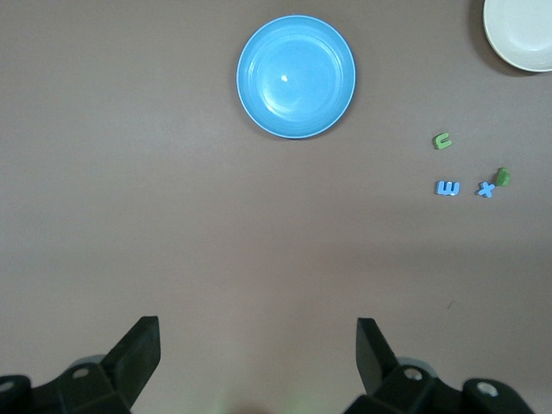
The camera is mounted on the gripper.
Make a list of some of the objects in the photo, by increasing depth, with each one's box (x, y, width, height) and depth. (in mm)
1. white plate: [484, 0, 68, 72]; 551 mm
2. blue plate: [236, 15, 119, 124]; 577 mm
3. blue letter: [478, 182, 17, 16]; 592 mm
4. blue letter: [436, 181, 25, 15]; 596 mm

